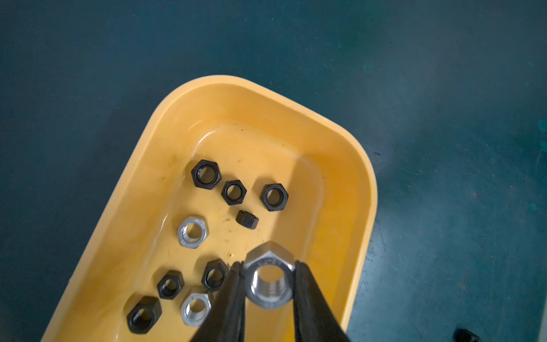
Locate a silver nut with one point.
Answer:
[269, 263]

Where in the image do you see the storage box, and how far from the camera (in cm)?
(340, 154), 15.5 cm

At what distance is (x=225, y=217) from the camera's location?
0.587 ft

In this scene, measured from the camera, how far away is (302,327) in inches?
2.59

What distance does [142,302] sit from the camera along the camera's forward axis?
15.5cm

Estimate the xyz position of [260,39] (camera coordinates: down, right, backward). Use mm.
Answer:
(-125, -10, -204)

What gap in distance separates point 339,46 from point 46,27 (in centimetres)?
28.2

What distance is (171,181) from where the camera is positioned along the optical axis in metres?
0.167

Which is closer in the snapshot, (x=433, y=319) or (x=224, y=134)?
(x=224, y=134)

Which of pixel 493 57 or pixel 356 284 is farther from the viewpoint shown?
pixel 493 57

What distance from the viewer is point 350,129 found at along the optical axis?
214 millimetres

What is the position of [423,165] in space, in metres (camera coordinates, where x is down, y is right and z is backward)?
(0.000, 0.183, -0.228)

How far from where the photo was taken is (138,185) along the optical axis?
123mm

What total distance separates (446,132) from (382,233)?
0.486 feet

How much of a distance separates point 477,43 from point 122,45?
435 millimetres

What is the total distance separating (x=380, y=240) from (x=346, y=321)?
10.9 cm

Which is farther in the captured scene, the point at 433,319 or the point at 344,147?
the point at 433,319

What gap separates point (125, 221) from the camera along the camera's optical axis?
12.3 centimetres

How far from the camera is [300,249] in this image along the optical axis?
0.615 ft
